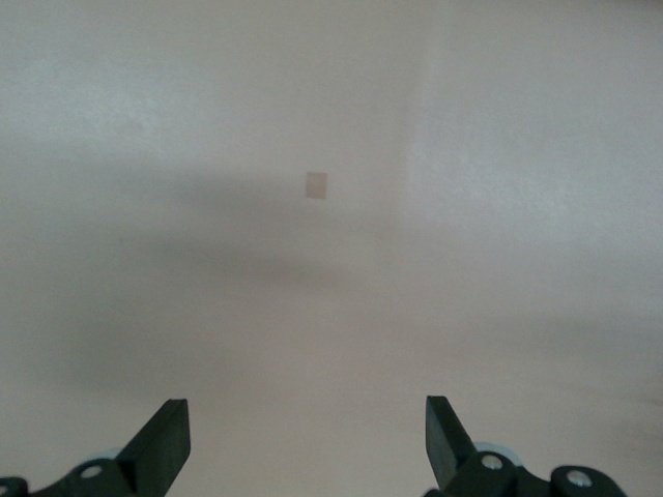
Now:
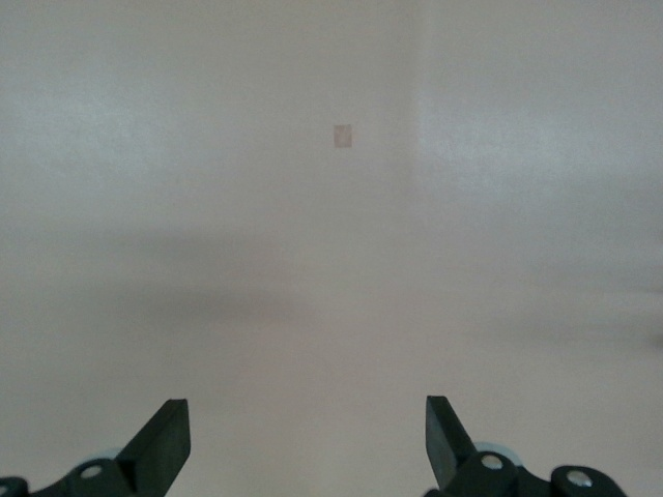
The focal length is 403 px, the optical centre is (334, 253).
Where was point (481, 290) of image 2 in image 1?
[458, 376]
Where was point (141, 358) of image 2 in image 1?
[77, 400]
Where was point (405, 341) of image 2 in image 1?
[366, 420]
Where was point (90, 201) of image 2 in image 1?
[30, 227]
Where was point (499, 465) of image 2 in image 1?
on the gripper
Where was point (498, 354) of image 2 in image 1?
hidden
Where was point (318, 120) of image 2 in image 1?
[289, 165]
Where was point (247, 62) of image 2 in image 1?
[212, 89]
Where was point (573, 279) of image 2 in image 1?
[568, 377]
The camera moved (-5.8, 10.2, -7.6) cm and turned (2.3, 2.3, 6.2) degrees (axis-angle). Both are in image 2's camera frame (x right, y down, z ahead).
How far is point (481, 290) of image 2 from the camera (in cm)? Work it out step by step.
In image 1: (458, 376)
Lens distortion: small
With the camera's turn undone = (458, 376) rotated by (-2.3, -2.3, -6.2) degrees = (455, 379)
Shift in y = 379 - 290 = 89 px
Pixels from centre = 379 - 253 = 126 px
Depth = (focal length * move down - pixels from centre * move ahead) / shift = (403 * 10.2 - 126 * (-7.6)) / 89 = (4110.6 - (-957.6)) / 89 = 5068.2 / 89 = 56.9 cm
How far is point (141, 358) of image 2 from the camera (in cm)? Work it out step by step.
In image 1: (77, 400)
Lens distortion: small
With the camera's turn undone = (77, 400) rotated by (-2.3, -2.3, -6.2) degrees = (68, 452)
Shift in y = 452 - 358 = 94 px
Pixels from centre = 452 - 253 = 199 px
Depth = (focal length * move down - pixels from centre * move ahead) / shift = (403 * 10.2 - 199 * (-7.6)) / 94 = (4110.6 - (-1512.4)) / 94 = 5623 / 94 = 59.8 cm
